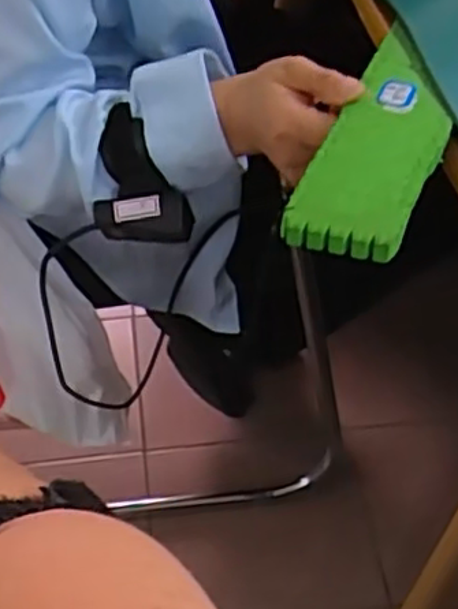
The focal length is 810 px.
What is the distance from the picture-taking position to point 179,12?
2.373 ft

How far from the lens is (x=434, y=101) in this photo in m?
0.507

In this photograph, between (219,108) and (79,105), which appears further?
(79,105)

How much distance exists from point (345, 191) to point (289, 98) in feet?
0.445

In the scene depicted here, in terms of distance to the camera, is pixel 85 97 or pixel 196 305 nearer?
pixel 85 97

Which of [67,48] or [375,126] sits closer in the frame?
[375,126]

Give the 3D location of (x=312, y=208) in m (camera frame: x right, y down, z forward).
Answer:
(0.043, -0.049, 0.426)

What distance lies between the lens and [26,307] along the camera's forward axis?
84.8cm

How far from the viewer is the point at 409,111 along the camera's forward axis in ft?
1.643

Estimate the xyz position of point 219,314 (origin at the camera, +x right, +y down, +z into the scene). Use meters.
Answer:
(-0.011, 0.012, 0.944)

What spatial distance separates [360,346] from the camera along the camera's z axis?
4.148ft

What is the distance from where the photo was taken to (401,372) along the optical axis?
125.7cm

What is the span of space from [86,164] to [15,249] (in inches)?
8.07

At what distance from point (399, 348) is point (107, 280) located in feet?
1.636

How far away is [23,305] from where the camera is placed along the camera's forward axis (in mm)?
846

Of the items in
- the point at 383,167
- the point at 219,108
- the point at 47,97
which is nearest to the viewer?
the point at 383,167

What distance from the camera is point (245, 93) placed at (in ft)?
1.901

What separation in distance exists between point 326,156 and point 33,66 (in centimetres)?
29.2

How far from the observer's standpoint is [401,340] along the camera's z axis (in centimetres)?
123.2

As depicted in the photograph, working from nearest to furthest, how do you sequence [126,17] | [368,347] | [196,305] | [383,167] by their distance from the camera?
[383,167] < [126,17] < [196,305] < [368,347]

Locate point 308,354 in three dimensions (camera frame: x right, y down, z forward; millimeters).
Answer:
(131, 83, 1341)

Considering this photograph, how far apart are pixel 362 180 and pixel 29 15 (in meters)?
0.325

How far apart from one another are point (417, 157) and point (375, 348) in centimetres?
82.1
